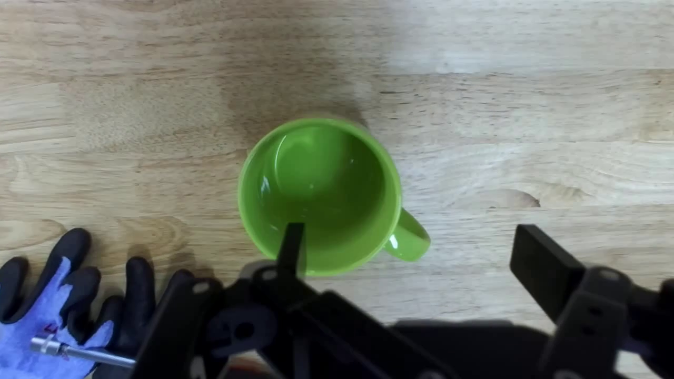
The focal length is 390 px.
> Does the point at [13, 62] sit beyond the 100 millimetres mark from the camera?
yes
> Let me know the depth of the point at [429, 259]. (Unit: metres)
0.314 metres
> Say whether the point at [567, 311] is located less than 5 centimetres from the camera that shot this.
no
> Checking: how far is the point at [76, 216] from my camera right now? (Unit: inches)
11.8 inches
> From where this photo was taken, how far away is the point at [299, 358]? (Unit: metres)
0.098 metres
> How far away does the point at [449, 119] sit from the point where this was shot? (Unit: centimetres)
28.4 centimetres
